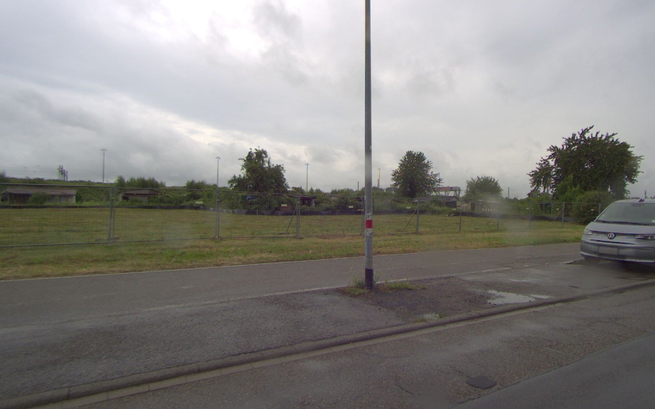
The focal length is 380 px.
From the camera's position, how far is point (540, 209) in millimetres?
41853

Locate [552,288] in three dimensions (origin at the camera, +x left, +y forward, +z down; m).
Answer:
(-4.33, 7.15, 1.55)

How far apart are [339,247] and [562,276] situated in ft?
19.7

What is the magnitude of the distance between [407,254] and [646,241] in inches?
235

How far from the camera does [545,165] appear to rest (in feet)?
184

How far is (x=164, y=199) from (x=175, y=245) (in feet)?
193

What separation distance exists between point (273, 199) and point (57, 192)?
131ft

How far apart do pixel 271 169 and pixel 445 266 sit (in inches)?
1578

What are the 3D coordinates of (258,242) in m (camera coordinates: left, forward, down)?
(2.48, 13.60, 1.31)

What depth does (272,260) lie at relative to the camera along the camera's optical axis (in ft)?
31.9

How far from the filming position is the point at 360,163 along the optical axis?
694cm

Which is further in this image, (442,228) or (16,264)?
(442,228)

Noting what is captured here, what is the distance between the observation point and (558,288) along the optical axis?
23.4 feet

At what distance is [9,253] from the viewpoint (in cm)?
999

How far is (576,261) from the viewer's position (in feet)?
34.5

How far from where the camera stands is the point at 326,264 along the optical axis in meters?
9.19

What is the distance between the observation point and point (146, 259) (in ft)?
30.5

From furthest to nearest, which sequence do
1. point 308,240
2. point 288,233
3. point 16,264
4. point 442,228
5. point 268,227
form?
point 442,228, point 268,227, point 288,233, point 308,240, point 16,264

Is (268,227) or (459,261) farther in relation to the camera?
(268,227)

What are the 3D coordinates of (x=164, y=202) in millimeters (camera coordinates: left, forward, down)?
(28032, 65451, -343)

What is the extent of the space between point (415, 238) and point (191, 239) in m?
8.55

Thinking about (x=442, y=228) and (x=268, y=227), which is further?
(x=442, y=228)

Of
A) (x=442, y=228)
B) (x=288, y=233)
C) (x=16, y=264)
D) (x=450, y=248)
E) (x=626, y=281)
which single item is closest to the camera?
(x=626, y=281)
